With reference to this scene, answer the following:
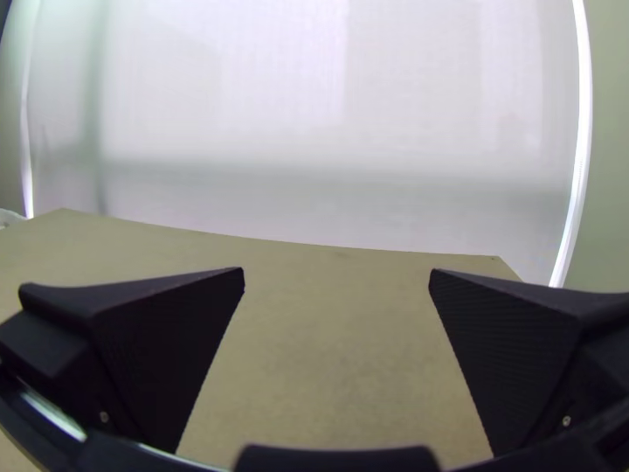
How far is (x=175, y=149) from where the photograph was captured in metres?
0.665

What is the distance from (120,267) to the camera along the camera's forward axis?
426 mm

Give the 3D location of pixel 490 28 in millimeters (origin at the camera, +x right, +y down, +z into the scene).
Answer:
(378, -442, 449)

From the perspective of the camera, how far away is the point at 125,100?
25.33 inches

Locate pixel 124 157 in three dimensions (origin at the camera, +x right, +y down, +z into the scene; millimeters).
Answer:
(-538, -199, 698)

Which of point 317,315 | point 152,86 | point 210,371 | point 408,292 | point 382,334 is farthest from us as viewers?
point 152,86

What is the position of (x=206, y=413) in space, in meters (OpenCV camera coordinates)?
(-0.089, 0.146, 0.203)

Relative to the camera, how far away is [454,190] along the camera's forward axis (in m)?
0.591

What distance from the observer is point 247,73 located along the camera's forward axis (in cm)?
57.7

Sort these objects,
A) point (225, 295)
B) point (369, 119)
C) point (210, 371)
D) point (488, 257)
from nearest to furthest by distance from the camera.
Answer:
point (225, 295), point (210, 371), point (488, 257), point (369, 119)

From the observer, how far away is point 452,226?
617 mm

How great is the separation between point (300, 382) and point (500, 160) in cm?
59.0

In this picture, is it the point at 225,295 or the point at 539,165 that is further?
the point at 539,165

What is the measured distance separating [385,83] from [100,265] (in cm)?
64.1

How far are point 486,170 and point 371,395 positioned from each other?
21.19 inches

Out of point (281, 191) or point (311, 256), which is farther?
point (281, 191)

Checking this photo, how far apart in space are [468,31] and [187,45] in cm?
65.3

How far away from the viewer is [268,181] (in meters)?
0.650

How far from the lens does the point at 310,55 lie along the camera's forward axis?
1.785 feet

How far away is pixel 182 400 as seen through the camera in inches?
2.75

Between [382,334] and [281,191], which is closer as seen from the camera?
[382,334]

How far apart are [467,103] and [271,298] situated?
53.3 cm

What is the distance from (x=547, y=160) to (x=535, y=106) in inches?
5.16
